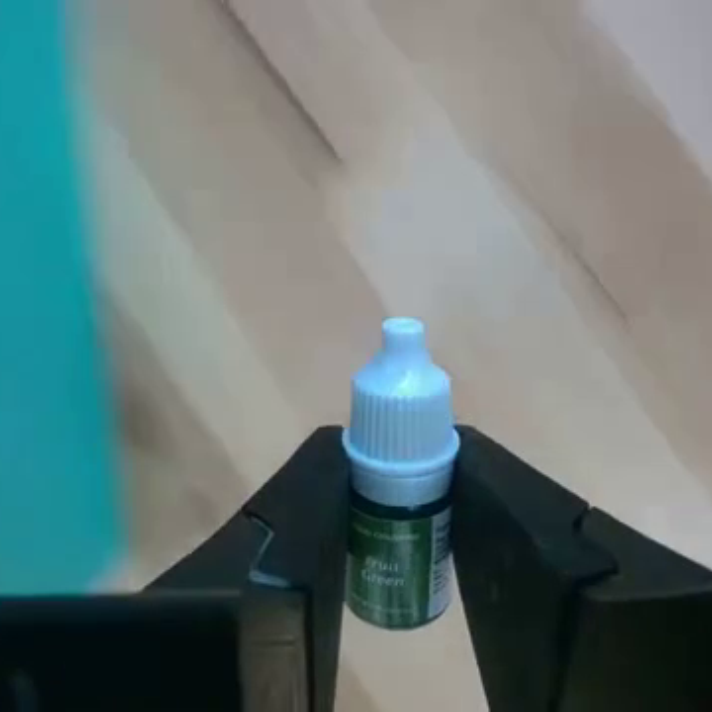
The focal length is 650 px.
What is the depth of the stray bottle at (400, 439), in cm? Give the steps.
Actual size ≈ 4.7 cm
Edge pixels: (400, 319), (400, 627)
Size in the image = 627 − 319 = 308 px
Depth = focal length × actual size / size in the image = 650 × 4.7 / 308 = 9.9 cm
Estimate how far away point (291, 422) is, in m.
0.21
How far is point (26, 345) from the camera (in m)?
0.24
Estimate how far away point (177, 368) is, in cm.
22.1
